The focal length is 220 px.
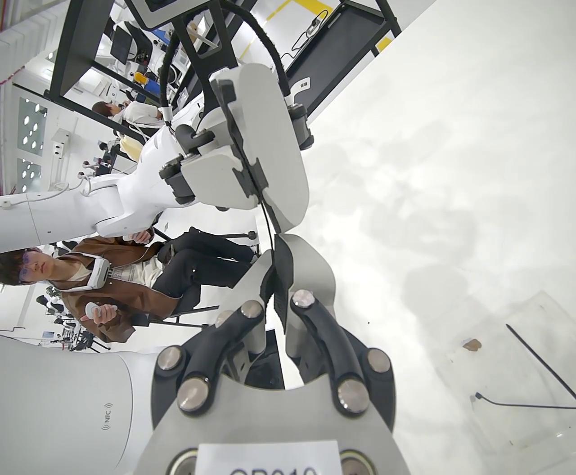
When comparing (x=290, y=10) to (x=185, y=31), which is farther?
(x=290, y=10)

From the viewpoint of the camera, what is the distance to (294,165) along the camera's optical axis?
0.306 feet

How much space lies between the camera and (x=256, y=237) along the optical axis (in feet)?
4.279

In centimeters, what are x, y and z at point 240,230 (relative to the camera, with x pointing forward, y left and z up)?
(149.2, 30.1, 1.8)

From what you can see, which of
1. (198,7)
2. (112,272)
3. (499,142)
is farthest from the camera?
(112,272)

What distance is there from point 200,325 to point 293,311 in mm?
1513

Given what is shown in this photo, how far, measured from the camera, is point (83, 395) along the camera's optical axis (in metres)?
0.303

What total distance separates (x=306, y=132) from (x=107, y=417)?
0.481m

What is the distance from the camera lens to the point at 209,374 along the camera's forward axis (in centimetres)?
6.1

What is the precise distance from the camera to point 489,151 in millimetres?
208

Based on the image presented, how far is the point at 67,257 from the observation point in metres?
0.928

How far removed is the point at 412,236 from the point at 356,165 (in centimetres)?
13.8

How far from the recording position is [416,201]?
0.822ft

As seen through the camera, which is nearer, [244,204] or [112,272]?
[244,204]

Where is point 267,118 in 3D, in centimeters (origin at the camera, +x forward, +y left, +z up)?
(8.0, 0.6, 4.3)

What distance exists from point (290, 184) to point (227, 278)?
98.7cm

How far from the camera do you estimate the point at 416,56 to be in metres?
0.293

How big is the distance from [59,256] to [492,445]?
1418 mm

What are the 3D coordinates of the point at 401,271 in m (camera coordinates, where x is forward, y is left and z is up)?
(0.243, -0.133, -0.043)

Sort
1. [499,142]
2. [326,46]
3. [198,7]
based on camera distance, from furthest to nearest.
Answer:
1. [326,46]
2. [499,142]
3. [198,7]

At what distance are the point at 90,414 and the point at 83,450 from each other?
0.047 meters

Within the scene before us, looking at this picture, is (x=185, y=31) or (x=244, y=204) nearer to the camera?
(x=244, y=204)

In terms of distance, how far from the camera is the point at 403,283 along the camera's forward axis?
0.239 meters
